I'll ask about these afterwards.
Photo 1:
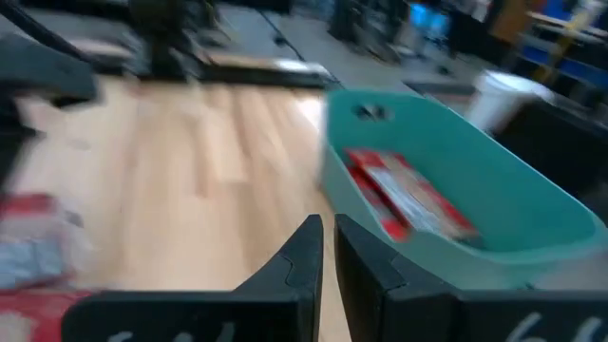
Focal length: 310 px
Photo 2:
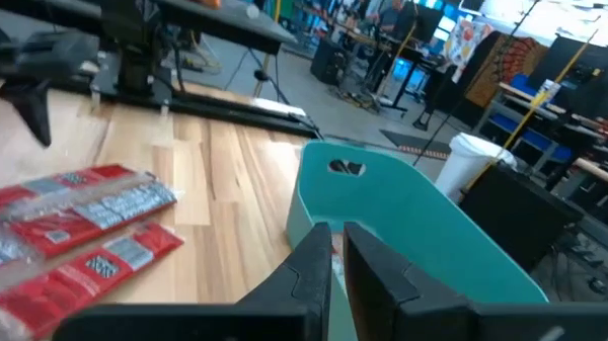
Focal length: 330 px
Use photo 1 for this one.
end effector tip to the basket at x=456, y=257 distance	0.146 meters
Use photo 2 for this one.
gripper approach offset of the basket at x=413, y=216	0.305 meters
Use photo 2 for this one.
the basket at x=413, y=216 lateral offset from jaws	Right by 0.131 meters
